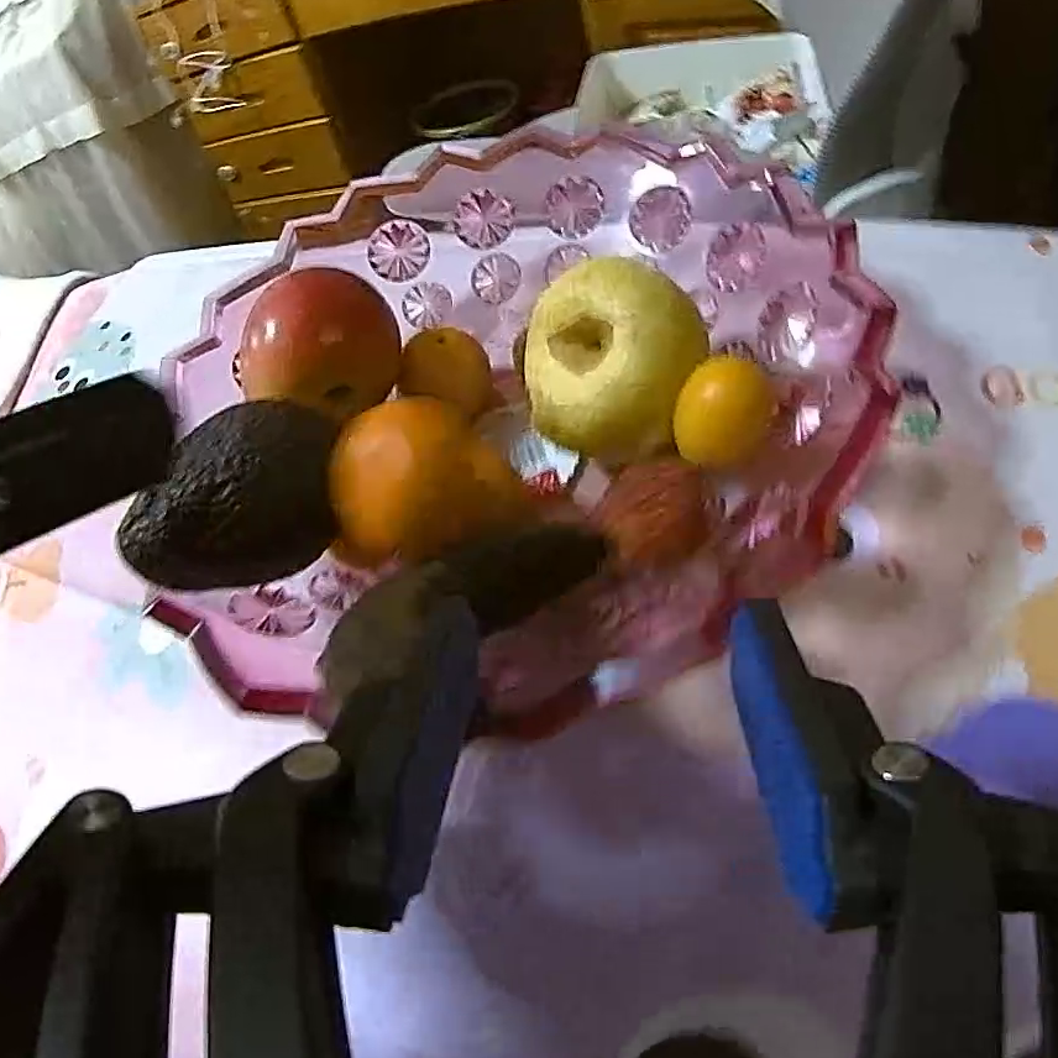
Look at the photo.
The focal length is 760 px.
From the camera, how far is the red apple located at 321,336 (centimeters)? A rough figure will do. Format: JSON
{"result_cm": 25}
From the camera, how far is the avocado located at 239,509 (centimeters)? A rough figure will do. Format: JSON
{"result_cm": 19}
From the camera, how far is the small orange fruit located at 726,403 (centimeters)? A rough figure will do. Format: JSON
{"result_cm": 23}
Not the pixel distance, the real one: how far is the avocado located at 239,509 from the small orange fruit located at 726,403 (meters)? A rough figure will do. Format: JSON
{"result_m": 0.15}
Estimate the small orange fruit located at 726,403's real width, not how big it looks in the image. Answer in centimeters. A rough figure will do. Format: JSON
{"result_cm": 3}
